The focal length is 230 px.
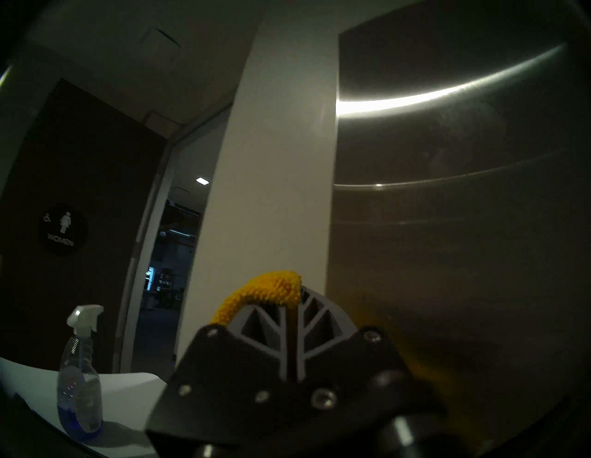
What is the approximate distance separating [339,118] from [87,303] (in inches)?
66.25

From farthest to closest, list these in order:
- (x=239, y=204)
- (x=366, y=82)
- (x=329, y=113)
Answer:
(x=239, y=204)
(x=329, y=113)
(x=366, y=82)

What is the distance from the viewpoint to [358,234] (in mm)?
160

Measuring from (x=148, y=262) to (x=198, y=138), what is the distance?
97.8 cm

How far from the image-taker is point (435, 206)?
133 millimetres

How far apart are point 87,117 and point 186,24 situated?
854mm

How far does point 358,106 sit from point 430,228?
0.433ft

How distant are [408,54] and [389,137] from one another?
3.72 inches

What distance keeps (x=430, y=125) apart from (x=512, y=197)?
0.245 feet

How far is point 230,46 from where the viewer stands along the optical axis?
1215mm

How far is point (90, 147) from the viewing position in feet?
3.961

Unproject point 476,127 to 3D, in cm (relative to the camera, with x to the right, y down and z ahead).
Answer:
(12.2, -6.6, 12.7)

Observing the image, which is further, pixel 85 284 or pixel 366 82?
pixel 85 284

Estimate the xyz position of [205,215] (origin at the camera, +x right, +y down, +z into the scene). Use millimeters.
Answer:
(-163, -23, 418)

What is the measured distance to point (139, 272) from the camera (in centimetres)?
146.1

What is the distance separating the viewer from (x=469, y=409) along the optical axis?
8.7cm

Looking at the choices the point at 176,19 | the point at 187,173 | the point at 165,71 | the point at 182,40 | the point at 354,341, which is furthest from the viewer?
the point at 187,173

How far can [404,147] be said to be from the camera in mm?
157

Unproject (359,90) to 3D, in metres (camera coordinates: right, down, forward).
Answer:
(0.065, -0.130, 0.202)

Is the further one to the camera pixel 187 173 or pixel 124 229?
pixel 187 173

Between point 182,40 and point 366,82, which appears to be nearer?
point 366,82

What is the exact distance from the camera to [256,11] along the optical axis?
99.7cm

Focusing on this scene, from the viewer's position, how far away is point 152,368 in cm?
277.0
